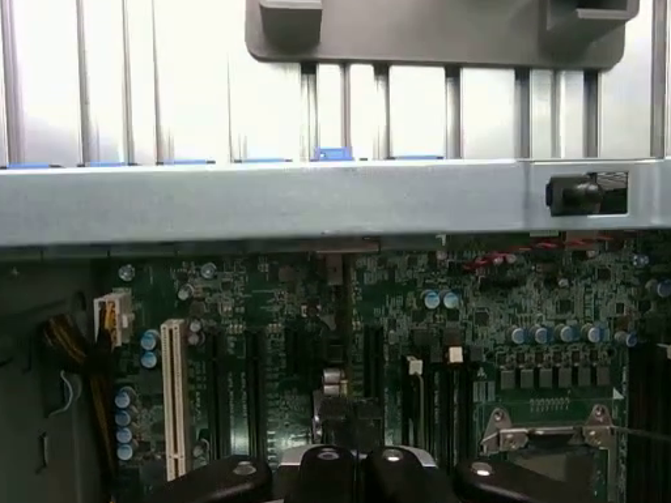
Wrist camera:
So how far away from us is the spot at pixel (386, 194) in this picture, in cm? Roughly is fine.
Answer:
12 cm.
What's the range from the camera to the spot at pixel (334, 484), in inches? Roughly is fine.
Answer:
I'd say 4 in.
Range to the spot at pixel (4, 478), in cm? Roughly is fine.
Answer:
It's roughly 17 cm from the lens.
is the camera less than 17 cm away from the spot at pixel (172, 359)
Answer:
No.
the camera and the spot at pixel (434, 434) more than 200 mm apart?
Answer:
Yes.
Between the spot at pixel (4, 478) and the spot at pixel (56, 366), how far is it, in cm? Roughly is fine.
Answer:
Best guess: 5 cm.
